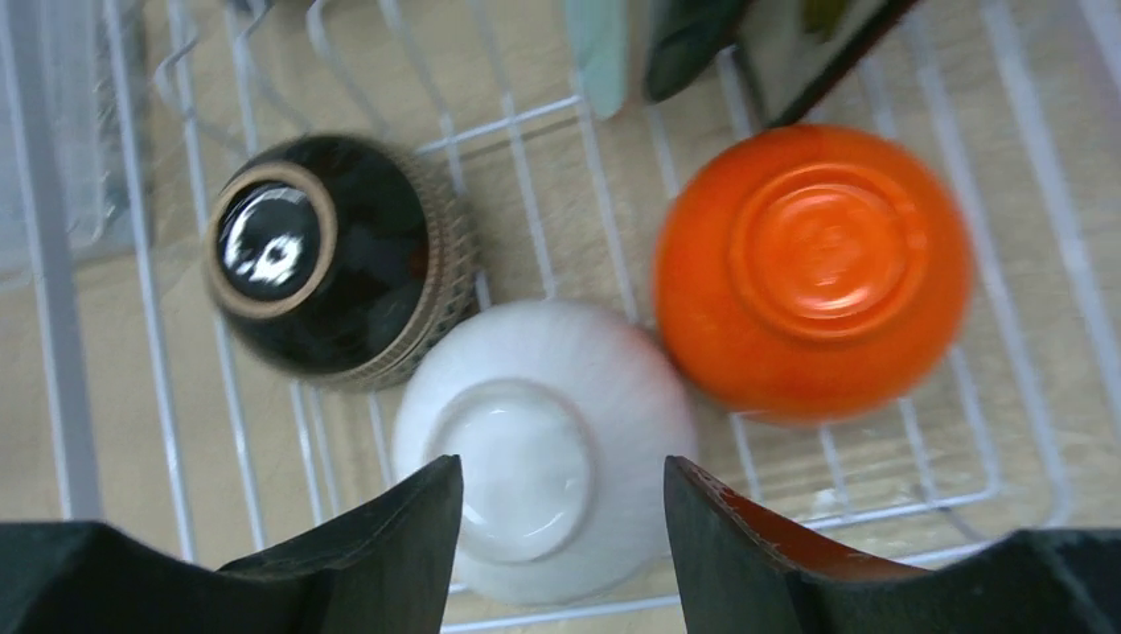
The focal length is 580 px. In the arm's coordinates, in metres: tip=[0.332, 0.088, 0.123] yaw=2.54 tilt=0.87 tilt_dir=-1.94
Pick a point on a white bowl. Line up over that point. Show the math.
White bowl: at (546, 392)
Going straight down, the gripper lands at: (583, 454)
Gap right in the image ≈ -0.011 m
Gap up in the image ≈ 0.018 m
Image right, in the arm's axes = (cos(yaw), sin(yaw)) = (cos(2.54), sin(2.54)) = (-0.824, 0.566)
Image up, in the arm's axes = (-sin(yaw), cos(yaw)) = (-0.566, -0.824)
Move = gap right * image right + gap up * image up = -0.011 * (-0.824, 0.566) + 0.018 * (-0.566, -0.824) = (-0.001, -0.021) m
Goal = tip + move = (0.332, 0.088) + (-0.001, -0.021) = (0.331, 0.067) m
Length of the move = sqrt((-0.001)^2 + (-0.021)^2) = 0.021 m
Lined up to begin with (within 0.02 m)? 0.021 >= 0.02, so no
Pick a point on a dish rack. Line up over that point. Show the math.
Dish rack: at (161, 439)
Going straight down, the gripper lands at: (583, 454)
Gap right in the image ≈ -0.256 m
Gap up in the image ≈ -0.008 m, ignoring height (the point only appears above the landing spot because of the viewpoint)
Image right, in the arm's axes = (cos(yaw), sin(yaw)) = (cos(2.54), sin(2.54)) = (-0.824, 0.566)
Image up, in the arm's axes = (-sin(yaw), cos(yaw)) = (-0.566, -0.824)
Move = gap right * image right + gap up * image up = -0.256 * (-0.824, 0.566) + (-0.008) * (-0.566, -0.824) = (0.215, -0.138) m
Goal = tip + move = (0.332, 0.088) + (0.215, -0.138) = (0.547, -0.050) m
Length of the move = sqrt(0.215^2 + (-0.138)^2) = 0.255 m
Lined up to begin with (within 0.02 m)? 0.255 >= 0.02, so no
